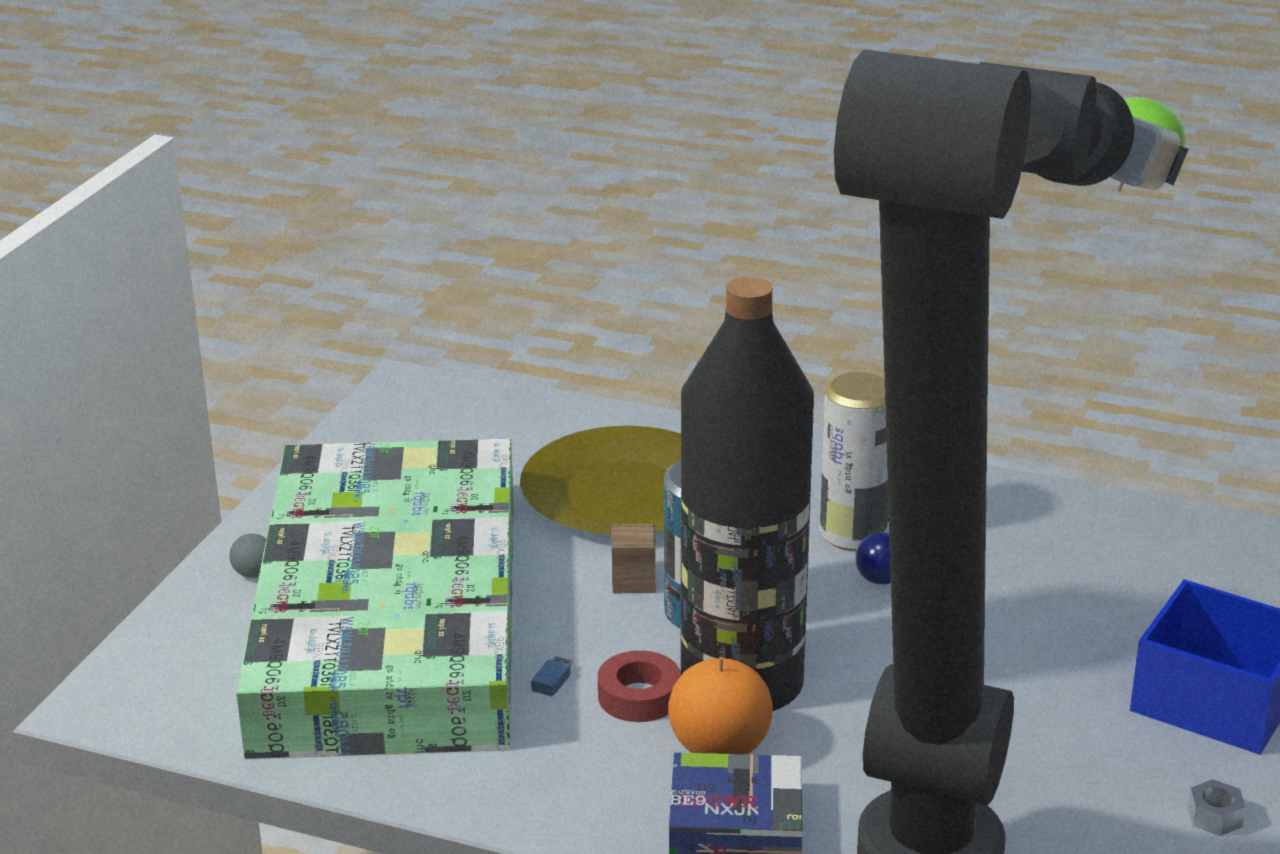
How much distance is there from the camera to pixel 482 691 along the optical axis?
146.0 centimetres

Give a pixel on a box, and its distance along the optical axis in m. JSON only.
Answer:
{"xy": [735, 804], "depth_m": 1.393}

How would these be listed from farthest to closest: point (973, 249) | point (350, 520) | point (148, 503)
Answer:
point (148, 503) → point (350, 520) → point (973, 249)

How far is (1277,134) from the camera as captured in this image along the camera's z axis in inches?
172.28

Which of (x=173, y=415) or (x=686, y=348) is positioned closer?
(x=173, y=415)

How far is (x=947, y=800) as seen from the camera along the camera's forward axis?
1.318m

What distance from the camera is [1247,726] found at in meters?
1.471

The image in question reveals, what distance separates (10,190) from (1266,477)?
2.402 meters

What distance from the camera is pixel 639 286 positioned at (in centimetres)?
380.7

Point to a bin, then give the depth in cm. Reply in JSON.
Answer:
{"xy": [1207, 683], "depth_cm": 147.3}

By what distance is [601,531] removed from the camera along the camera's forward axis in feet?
5.560

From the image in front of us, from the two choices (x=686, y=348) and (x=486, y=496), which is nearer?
(x=486, y=496)

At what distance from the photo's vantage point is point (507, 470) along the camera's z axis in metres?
1.697

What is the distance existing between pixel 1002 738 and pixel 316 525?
0.570 meters

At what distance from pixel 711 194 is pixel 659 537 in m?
2.488

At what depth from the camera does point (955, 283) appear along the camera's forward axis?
1050mm

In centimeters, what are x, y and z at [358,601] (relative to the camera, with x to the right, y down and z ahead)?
(-19.9, 12.4, 154.3)

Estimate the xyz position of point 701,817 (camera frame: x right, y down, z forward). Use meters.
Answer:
(0.039, 0.248, 1.382)

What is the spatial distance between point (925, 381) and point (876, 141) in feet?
0.490
